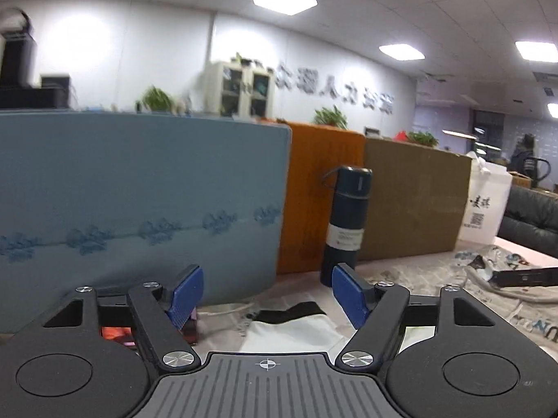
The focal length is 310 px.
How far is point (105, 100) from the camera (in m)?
3.065
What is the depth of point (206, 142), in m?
0.373
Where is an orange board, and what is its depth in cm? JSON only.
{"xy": [319, 148], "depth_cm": 54.6}
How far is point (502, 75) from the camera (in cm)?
370.5
